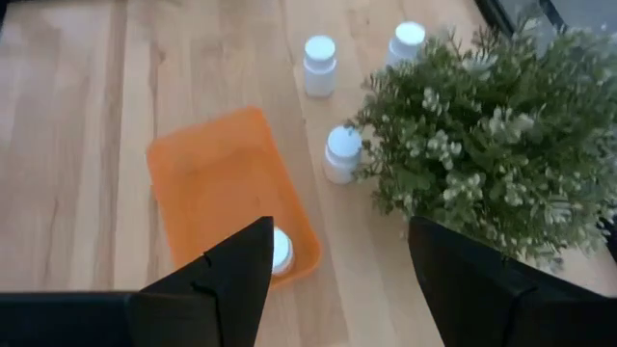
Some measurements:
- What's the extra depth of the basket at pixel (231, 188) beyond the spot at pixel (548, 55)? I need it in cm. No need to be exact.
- 19 centimetres.
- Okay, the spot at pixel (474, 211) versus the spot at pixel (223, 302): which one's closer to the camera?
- The spot at pixel (223, 302).
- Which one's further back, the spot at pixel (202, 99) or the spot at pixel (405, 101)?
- The spot at pixel (202, 99).
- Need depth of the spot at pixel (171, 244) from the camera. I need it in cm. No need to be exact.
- 34 centimetres.
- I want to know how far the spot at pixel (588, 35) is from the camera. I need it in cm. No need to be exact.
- 18 centimetres.
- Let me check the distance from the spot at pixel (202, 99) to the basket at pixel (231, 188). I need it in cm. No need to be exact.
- 14 centimetres.
